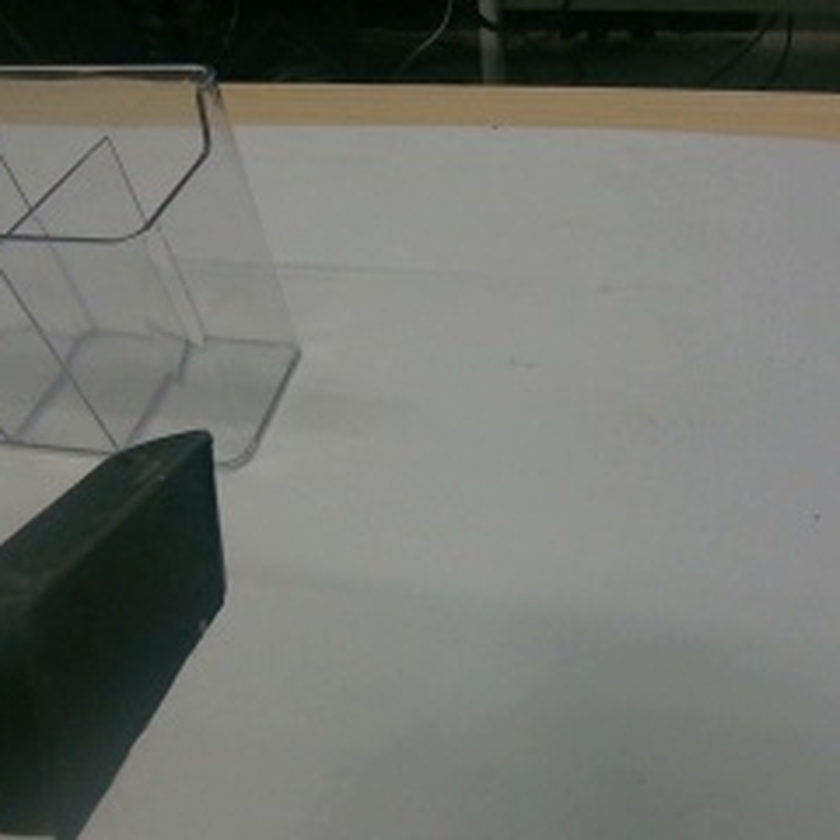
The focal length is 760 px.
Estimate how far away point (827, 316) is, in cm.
27.1
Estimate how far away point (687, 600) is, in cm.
20.1
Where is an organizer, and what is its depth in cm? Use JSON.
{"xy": [113, 260], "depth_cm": 21.8}
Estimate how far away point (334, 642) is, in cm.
19.9
